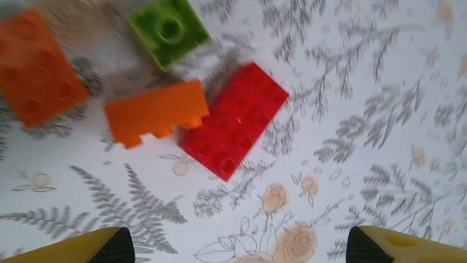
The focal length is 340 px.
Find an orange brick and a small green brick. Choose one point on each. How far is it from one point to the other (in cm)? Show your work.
Orange brick: pixel (18, 50), depth ≈ 15.2 cm
Small green brick: pixel (168, 27), depth ≈ 17.3 cm
Gap in the image plane ≈ 6.6 cm
Depth gap = 17.3 - 15.2 = 2.1 cm
Total distance = sqrt(gap in the image plane^2 + depth gap^2) = sqrt(6.6^2 + 2.1^2) = 6.9 cm
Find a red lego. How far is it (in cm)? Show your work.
Position in the image: (252, 98)
Opposite edges: (202, 164), (268, 76)
Span in pixels = sqrt((268 - 202)^2 + (164 - 76)^2) = 110 px
True span ≈ 6.2 cm
Distance from the camera = focal length * true span / span in pixels = 340 * 6.2 / 110 = 19.2 cm
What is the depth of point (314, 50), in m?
0.226
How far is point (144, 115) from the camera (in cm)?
16.1
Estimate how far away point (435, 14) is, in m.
0.261
